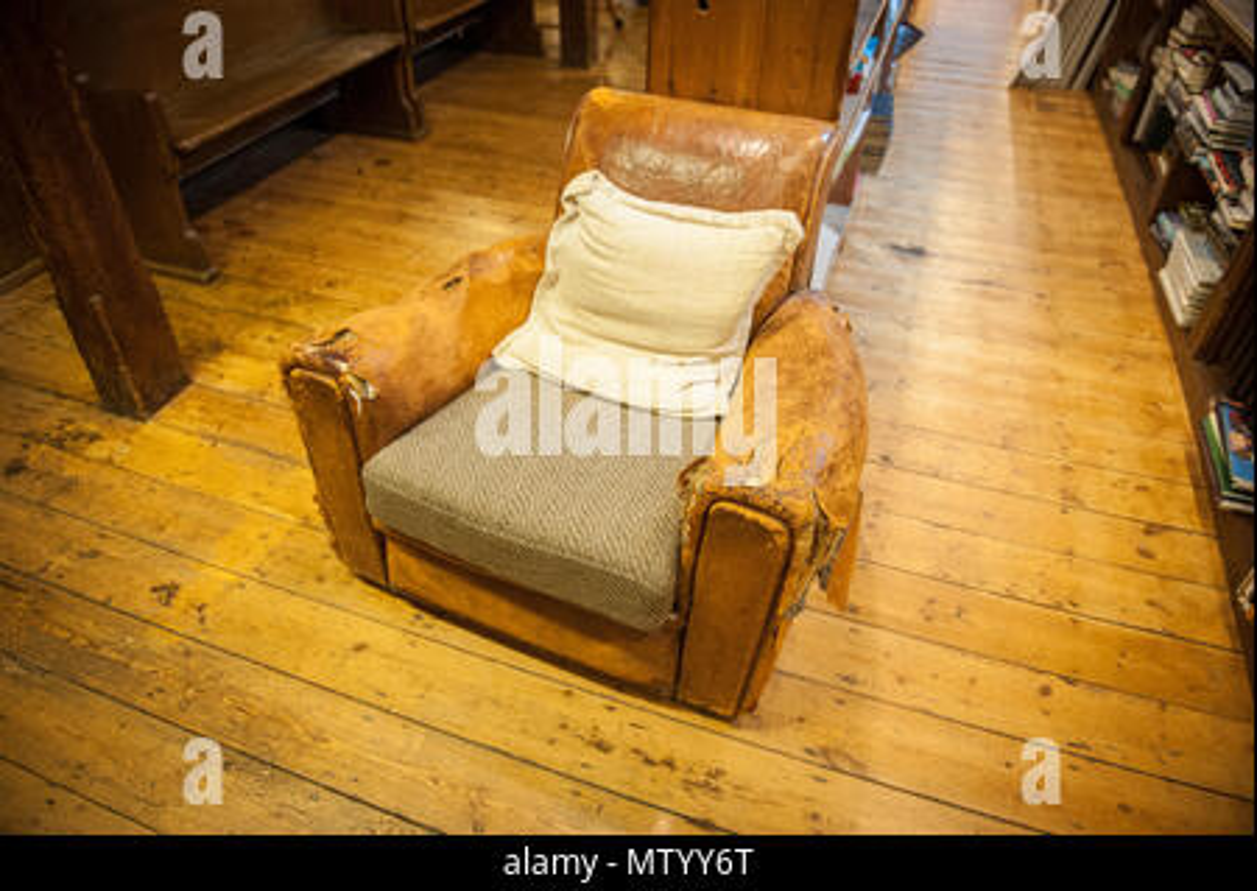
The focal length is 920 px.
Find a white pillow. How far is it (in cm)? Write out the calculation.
Pixel: (649, 297)
Edges: (495, 350), (797, 244)
Span in pixels = sqrt((797 - 495)**2 + (350 - 244)**2) = 320 px
True span ~ 56.9 cm
Depth = focal length * true span / span in pixels = 920 * 56.9 / 320 = 163.6 cm
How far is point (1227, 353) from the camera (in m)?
2.346
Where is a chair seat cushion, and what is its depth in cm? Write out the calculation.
Pixel: (546, 495)
Edges: (378, 453), (680, 529)
Span in pixels = sqrt((680 - 378)**2 + (529 - 453)**2) = 311 px
True span ~ 49.9 cm
Depth = focal length * true span / span in pixels = 920 * 49.9 / 311 = 147.6 cm
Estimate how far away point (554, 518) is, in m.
1.433
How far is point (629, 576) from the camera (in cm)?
139.2
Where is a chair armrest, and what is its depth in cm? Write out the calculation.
Pixel: (769, 504)
Edges: (713, 710), (831, 303)
Span in pixels = sqrt((831 - 713)**2 + (710 - 303)**2) = 424 px
True span ~ 62.7 cm
Depth = focal length * true span / span in pixels = 920 * 62.7 / 424 = 136.0 cm
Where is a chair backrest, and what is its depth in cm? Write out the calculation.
Pixel: (710, 163)
Edges: (574, 118), (825, 202)
Span in pixels = sqrt((825 - 574)**2 + (202 - 118)**2) = 265 px
True span ~ 48.3 cm
Depth = focal length * true span / span in pixels = 920 * 48.3 / 265 = 167.7 cm
